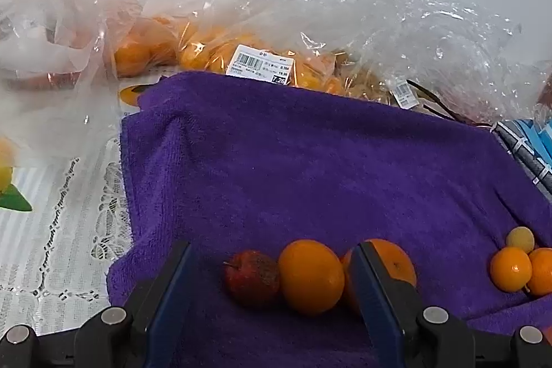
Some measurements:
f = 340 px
If the yellow-green round fruit at (519, 238) were pushed to the small red fruit at (250, 274), would it move closer to the viewer or farther from the viewer?
Answer: closer
Does the small red fruit at (250, 274) come in narrower than 0.01 meters? Yes or no?
Answer: no
In terms of the image's left and right, which way does the purple towel at (231, 165) go to reach the yellow-green round fruit at (519, 238)?
Answer: right
Looking at the purple towel at (231, 165), would the small red fruit at (250, 274) have to come closer to the camera or go farther from it to end up there?
Answer: farther
Imagine sliding the small red fruit at (250, 274) to where the orange at (312, 276) is: how far left/right, up/down and forward/back does it go, by the camera's axes? [m]
Answer: right by 0.027 meters, down by 0.003 meters, forward by 0.005 meters
Which way does the purple towel at (231, 165) have to go in the picture to reach the orange at (312, 276)? Up or down?
Answer: down
To get the yellow-green round fruit at (519, 238) onto the purple towel at (231, 165), is the required image direction down or up?
Answer: up
